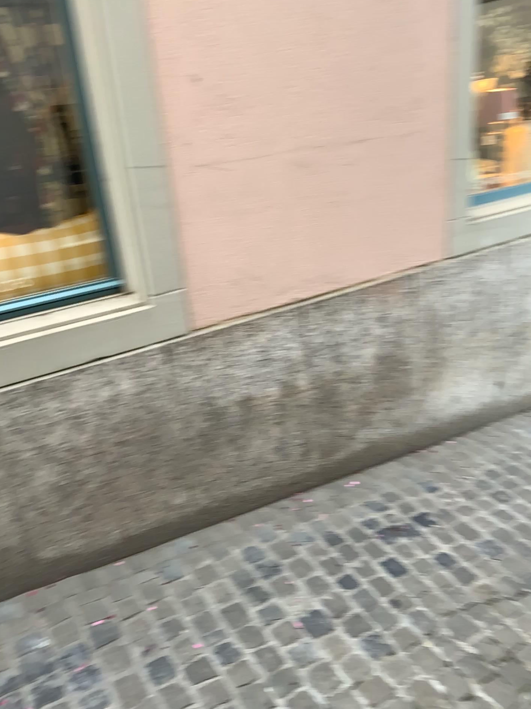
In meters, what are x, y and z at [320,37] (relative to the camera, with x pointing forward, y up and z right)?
(2.13, 1.13, 0.20)

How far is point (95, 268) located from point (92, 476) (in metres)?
0.76

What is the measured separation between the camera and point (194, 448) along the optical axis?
2358 millimetres

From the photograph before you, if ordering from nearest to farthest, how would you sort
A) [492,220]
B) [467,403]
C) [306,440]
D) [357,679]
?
[357,679]
[306,440]
[492,220]
[467,403]

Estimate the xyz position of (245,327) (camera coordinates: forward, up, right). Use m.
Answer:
(2.33, 0.10, -0.08)

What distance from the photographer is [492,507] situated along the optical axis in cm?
263

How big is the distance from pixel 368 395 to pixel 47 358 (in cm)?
143

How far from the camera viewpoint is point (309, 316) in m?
2.47

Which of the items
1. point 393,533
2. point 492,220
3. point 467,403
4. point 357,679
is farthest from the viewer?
point 467,403

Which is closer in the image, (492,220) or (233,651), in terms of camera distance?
(233,651)

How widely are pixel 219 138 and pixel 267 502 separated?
1505 mm

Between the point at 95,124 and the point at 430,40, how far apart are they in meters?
1.36

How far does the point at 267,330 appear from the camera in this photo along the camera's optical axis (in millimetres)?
2384

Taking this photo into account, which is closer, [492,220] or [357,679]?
[357,679]

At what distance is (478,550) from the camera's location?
2.37 m

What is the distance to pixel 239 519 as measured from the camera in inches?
99.8

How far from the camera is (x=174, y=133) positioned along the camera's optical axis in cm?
197

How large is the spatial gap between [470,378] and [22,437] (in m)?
2.16

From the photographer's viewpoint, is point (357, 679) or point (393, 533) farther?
point (393, 533)

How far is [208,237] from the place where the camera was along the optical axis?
2.15 meters

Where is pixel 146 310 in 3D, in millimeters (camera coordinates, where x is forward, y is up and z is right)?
(2122, 155, -421)

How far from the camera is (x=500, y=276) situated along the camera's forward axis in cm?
301

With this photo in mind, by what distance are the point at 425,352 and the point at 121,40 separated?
6.08 feet
